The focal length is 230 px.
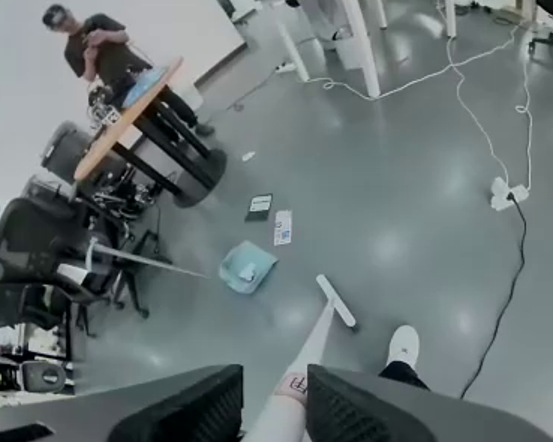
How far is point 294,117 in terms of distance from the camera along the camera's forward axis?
5.479 feet

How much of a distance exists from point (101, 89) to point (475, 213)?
2042 mm

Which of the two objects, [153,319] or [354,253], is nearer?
[354,253]

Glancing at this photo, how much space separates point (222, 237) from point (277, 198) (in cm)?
41.8

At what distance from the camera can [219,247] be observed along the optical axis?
135.3 centimetres

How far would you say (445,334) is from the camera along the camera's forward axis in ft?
2.155

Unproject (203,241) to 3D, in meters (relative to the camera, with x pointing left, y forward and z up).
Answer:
(0.484, 1.449, -0.132)

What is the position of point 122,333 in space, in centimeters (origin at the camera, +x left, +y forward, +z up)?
(122.7, 143.9, -85.1)

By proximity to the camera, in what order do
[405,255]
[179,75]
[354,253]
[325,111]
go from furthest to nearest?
1. [179,75]
2. [325,111]
3. [354,253]
4. [405,255]

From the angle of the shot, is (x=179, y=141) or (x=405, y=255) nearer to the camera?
(x=405, y=255)

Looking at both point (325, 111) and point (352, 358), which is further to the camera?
point (325, 111)

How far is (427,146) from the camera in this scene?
106.4 centimetres

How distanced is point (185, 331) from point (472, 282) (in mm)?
1448

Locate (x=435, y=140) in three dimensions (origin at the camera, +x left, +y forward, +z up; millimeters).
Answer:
(-837, 1061, 453)

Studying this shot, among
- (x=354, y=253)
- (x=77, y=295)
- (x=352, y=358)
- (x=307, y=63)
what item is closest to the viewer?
(x=352, y=358)

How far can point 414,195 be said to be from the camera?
0.974 meters

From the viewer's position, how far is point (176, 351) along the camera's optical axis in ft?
3.702

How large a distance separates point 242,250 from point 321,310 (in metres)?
0.553

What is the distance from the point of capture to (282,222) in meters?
1.230

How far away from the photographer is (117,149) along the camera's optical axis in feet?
4.729

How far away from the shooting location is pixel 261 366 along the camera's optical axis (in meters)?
0.887

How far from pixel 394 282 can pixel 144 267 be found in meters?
1.763

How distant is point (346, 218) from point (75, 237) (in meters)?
1.459
